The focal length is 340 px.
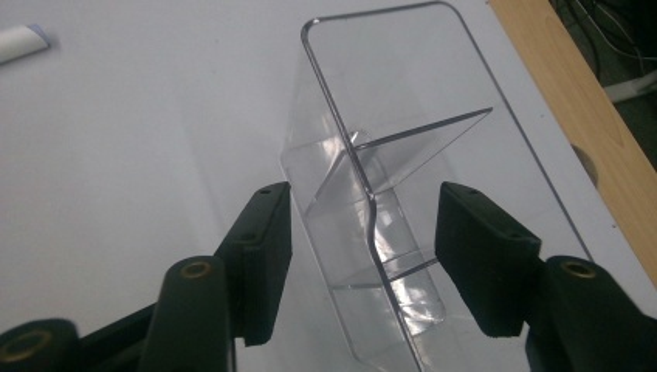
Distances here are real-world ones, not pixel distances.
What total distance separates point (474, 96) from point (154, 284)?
0.168 meters

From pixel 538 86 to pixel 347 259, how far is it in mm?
256

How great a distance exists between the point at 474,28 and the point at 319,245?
0.717 ft

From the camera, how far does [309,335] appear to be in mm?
175

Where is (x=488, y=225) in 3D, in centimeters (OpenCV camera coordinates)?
(3.6, 0.9, 7.6)

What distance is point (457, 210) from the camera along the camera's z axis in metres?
0.086

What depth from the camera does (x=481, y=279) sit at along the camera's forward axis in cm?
7.8

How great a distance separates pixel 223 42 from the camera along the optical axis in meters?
0.213

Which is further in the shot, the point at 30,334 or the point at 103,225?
the point at 103,225

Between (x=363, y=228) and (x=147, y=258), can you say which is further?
(x=147, y=258)

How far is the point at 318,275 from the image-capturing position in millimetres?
184

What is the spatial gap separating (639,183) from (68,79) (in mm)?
414

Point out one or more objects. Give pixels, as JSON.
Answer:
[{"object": "container", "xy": [403, 148]}]

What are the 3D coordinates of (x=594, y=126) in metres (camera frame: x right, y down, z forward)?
(0.229, -0.051, 0.287)

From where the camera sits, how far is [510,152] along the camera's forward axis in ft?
0.407

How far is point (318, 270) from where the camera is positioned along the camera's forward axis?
7.28 inches

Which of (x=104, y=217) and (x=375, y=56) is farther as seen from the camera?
(x=104, y=217)

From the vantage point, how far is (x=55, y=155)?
0.171 meters
